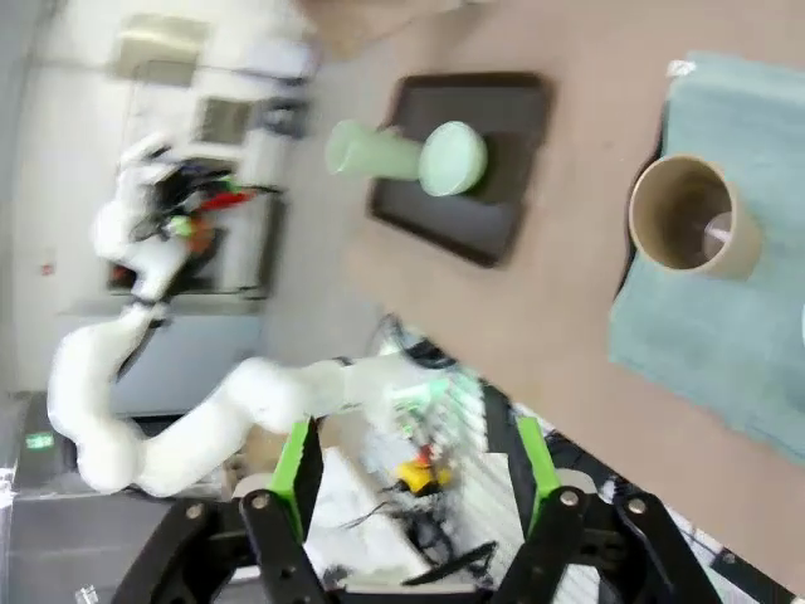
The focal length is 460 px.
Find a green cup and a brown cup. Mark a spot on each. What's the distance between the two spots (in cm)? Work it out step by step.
Green cup: pixel (359, 150), depth ≈ 68.0 cm
Brown cup: pixel (692, 225), depth ≈ 36.7 cm
Gap in the image plane ≈ 38.4 cm
Depth gap = 68.0 - 36.7 = 31.3 cm
Distance = sqrt(gap in the image plane^2 + depth gap^2) = sqrt(38.4^2 + 31.3^2) = 49.5 cm
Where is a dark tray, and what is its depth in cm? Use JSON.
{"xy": [476, 223], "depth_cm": 68.0}
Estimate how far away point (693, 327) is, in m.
0.403
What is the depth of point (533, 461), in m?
0.115
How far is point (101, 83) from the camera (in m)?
3.202
